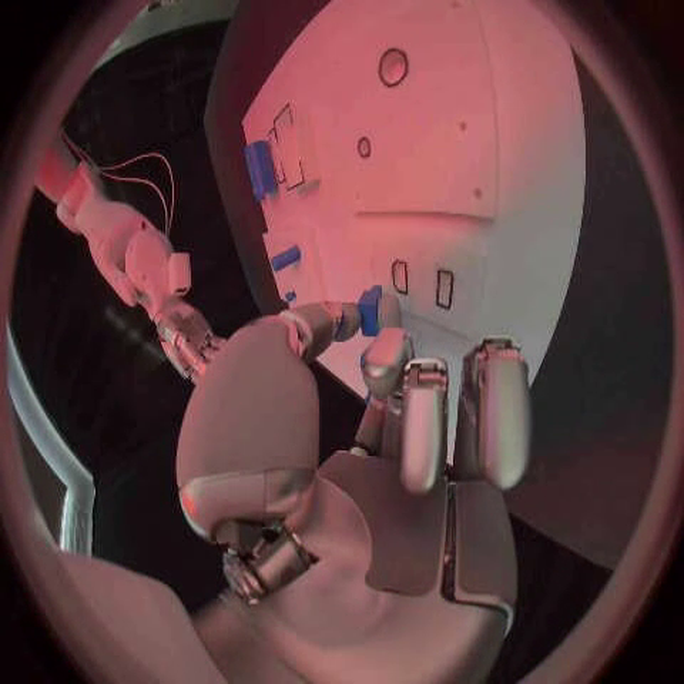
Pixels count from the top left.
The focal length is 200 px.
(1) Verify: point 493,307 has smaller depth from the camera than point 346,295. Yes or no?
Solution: yes
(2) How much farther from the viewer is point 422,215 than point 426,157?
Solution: 2.5cm farther.
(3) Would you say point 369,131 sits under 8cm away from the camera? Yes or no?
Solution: no
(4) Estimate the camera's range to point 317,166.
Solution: It's about 15.8cm away.
